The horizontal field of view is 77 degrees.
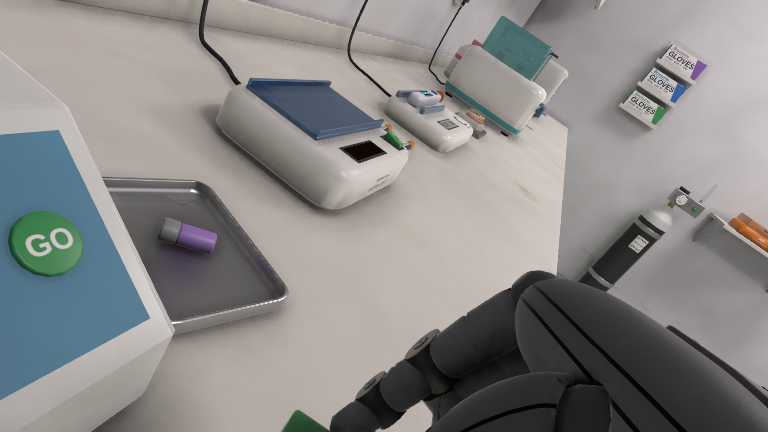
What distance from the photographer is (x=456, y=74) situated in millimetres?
1389

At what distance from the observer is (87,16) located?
506mm

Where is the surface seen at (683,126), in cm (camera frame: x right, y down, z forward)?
(177.1, -52.9, 288.0)

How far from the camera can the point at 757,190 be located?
282.7 centimetres

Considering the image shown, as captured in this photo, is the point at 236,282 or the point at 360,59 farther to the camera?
the point at 360,59

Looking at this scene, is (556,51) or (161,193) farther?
(556,51)

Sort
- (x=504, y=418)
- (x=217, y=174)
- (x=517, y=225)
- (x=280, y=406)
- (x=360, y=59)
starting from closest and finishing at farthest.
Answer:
(x=504, y=418)
(x=280, y=406)
(x=217, y=174)
(x=517, y=225)
(x=360, y=59)

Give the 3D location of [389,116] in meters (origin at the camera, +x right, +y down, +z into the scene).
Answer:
(0.009, -0.172, 0.841)

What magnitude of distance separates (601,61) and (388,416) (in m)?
3.255

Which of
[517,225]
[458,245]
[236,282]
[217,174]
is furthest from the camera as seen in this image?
[517,225]

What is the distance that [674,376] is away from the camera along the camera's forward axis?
6.9 centimetres

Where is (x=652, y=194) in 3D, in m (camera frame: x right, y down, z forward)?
(1.666, -0.133, 3.023)

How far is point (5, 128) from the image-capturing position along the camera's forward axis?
15.8 centimetres

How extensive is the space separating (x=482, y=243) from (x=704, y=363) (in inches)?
20.90

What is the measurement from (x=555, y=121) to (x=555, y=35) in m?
0.534

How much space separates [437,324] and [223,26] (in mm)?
574

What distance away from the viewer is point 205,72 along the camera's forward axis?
0.557m

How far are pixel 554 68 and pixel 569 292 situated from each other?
2.397 m

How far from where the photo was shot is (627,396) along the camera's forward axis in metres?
0.069

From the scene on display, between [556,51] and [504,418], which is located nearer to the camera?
[504,418]

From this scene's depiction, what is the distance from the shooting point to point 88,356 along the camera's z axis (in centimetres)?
15.7

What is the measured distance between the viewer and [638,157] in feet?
9.848

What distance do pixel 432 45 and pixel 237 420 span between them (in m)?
1.648
